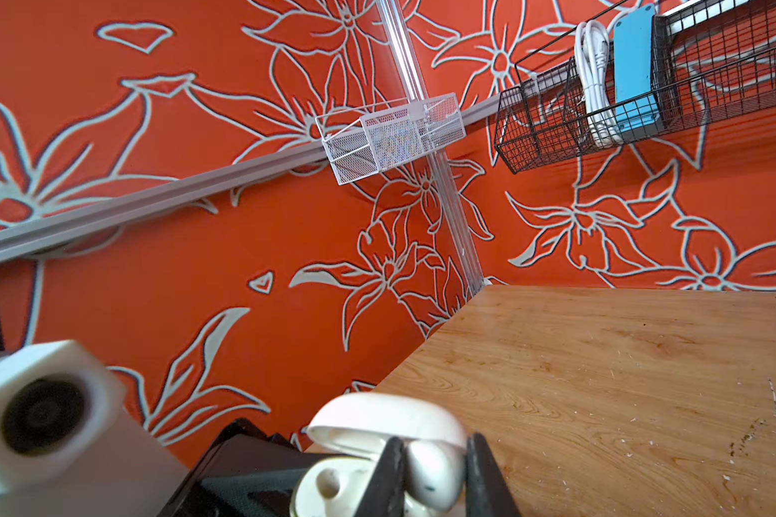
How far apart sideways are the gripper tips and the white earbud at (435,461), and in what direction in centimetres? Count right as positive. 0.1
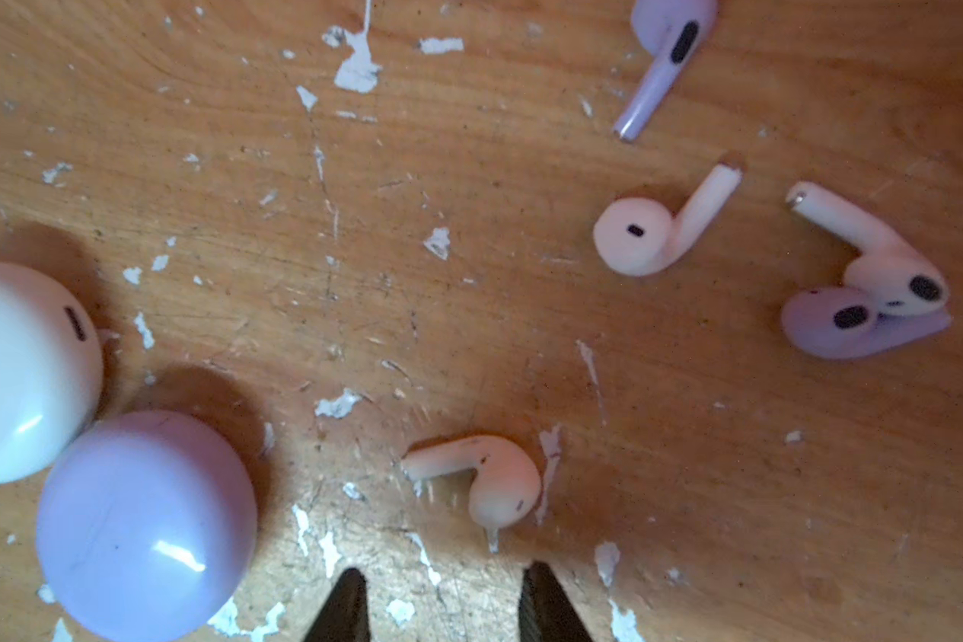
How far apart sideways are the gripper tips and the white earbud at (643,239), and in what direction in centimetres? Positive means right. 4.2
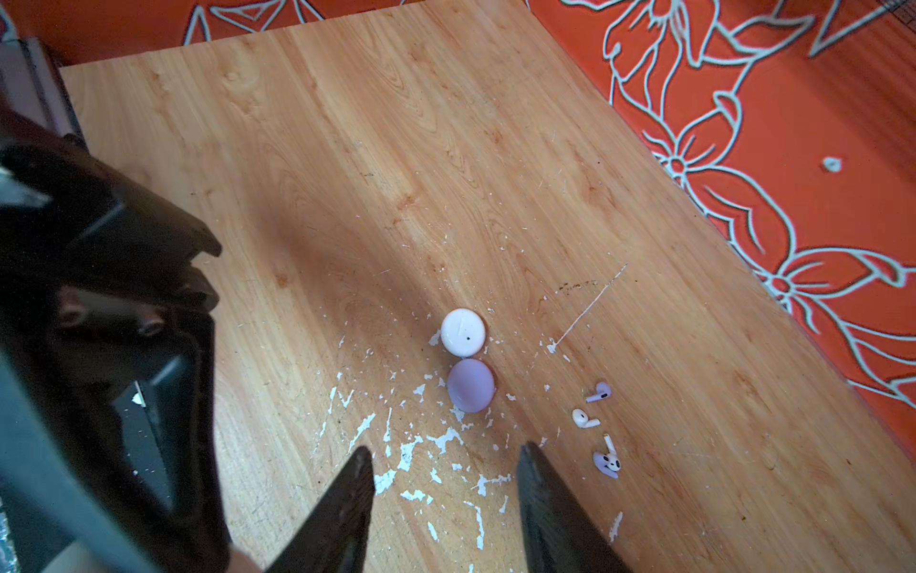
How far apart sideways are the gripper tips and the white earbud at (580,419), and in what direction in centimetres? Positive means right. 14.7
